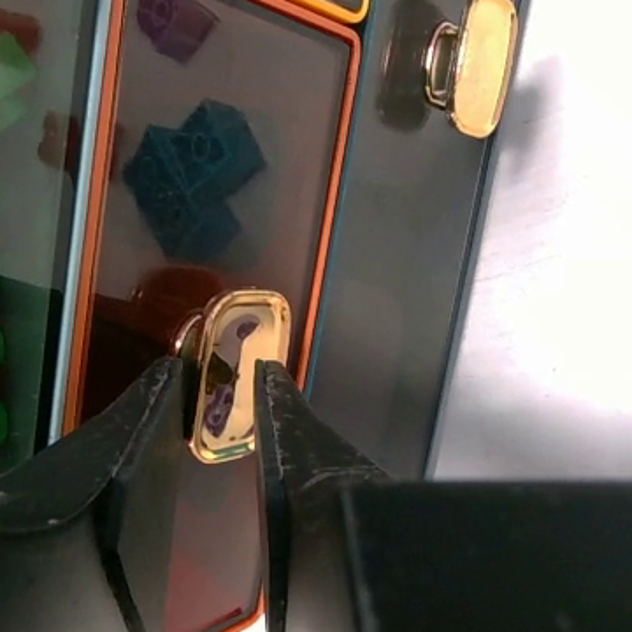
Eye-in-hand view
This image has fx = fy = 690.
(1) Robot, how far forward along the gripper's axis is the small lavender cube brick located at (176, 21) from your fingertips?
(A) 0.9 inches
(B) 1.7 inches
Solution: (B) 1.7 inches
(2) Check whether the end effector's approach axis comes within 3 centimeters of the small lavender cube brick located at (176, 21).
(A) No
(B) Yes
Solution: (A) No
